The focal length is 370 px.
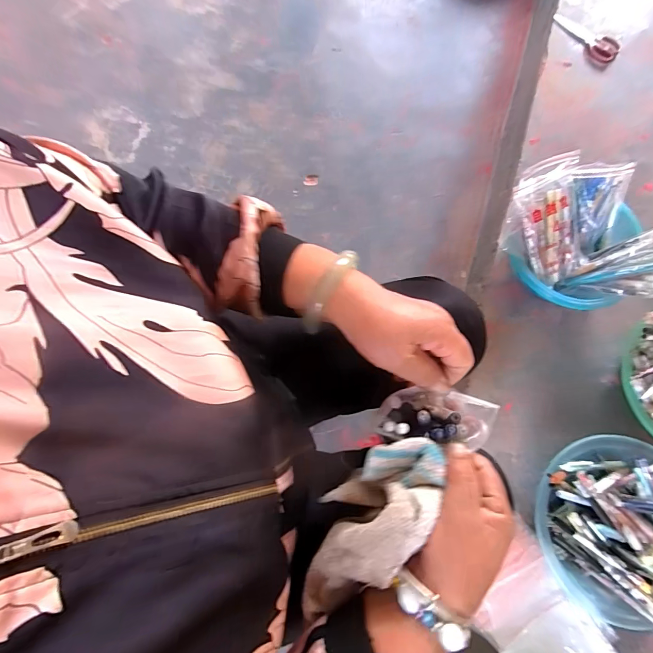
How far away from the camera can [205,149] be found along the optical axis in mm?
966

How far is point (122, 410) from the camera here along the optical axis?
0.193m

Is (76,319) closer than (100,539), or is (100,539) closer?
(100,539)

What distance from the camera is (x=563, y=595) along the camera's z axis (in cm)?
50.1

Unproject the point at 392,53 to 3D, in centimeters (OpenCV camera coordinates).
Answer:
(18.4, -73.2, 98.5)

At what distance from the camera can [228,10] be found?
1.071 m

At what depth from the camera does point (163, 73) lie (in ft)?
3.303

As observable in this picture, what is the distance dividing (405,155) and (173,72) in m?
0.649

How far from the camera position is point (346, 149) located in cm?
91.4

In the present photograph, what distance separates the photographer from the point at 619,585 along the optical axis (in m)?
0.478

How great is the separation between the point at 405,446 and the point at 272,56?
43.80 inches

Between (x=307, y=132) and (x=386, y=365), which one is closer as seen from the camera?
(x=386, y=365)

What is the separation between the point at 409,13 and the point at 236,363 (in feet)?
3.927

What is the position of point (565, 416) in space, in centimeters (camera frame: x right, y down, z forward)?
(40.0, 15.0, 58.6)

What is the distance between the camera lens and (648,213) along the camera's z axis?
66.0 cm

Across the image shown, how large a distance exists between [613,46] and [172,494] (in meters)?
1.083

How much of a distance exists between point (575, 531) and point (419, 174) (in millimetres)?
791

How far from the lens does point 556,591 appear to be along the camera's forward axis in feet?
1.655

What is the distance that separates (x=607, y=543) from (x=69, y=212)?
70.0 centimetres

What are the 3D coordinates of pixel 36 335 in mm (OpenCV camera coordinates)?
(-127, 4, 174)

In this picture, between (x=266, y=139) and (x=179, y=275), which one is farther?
(x=266, y=139)

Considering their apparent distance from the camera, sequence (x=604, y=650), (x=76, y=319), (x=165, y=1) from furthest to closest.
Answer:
(x=165, y=1)
(x=604, y=650)
(x=76, y=319)

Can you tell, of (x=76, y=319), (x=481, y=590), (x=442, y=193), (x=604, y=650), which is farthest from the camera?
(x=442, y=193)
